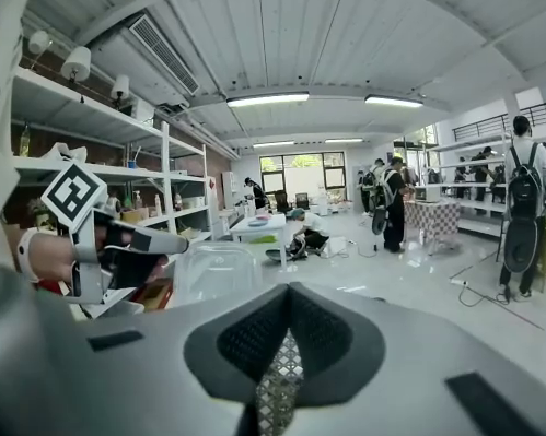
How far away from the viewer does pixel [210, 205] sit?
About 2.7 metres
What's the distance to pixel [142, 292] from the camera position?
About 1.4 metres
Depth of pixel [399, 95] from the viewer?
About 2.1 metres
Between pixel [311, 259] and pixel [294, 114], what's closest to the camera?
Pixel [311, 259]
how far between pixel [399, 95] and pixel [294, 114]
About 2.3 metres
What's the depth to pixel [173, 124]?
About 2.4 metres
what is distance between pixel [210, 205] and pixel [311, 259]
About 1.9 metres
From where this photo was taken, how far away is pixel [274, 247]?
About 1.8 metres
